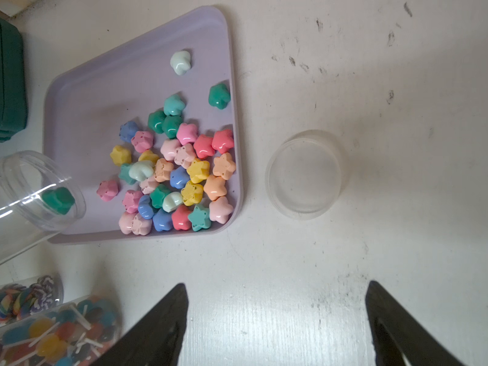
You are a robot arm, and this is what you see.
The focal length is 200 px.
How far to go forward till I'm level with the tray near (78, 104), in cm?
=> 24.6 cm
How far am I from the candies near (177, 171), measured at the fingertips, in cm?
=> 16.5 cm
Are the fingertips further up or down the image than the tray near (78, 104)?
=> down
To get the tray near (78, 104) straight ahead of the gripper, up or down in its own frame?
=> up
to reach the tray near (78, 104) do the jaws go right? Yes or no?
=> no
